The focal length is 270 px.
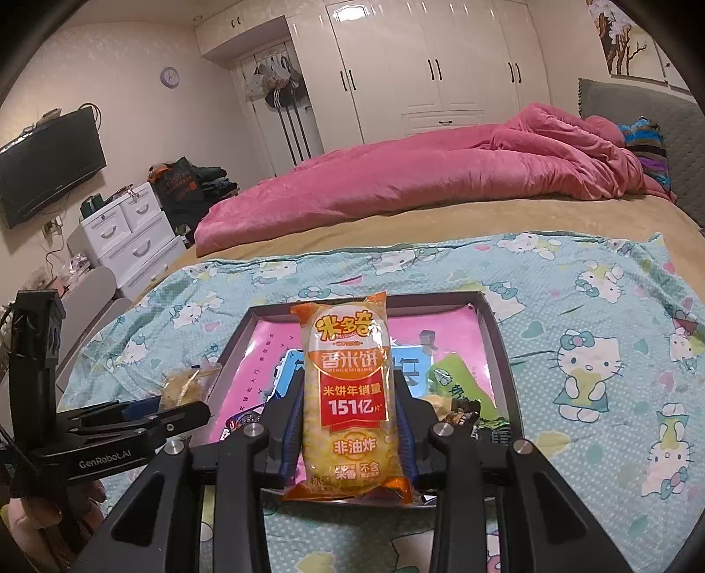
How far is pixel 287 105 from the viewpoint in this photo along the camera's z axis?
7.991 feet

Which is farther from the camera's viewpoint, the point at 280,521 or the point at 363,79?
the point at 363,79

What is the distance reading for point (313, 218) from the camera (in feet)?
1.929

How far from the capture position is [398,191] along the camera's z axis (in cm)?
56.5

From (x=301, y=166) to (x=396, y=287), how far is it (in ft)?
3.979

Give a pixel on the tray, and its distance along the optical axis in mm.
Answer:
(495, 337), 242 mm

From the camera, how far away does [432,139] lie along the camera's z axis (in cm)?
97.3

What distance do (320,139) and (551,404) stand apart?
329.9 cm

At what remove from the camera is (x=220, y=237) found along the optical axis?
63.2 cm

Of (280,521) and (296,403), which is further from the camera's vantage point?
(280,521)

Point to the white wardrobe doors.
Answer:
(445, 62)

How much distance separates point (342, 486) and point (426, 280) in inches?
13.01

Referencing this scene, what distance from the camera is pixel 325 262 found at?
1.541 feet

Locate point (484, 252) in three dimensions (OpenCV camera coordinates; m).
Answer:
(0.215, -0.090, 0.388)

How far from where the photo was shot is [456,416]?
0.169m

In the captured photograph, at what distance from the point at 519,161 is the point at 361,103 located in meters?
2.060

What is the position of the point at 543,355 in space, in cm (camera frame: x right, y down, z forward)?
(20.4, 5.0, 22.8)

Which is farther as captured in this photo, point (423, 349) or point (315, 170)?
point (315, 170)

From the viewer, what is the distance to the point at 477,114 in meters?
1.801
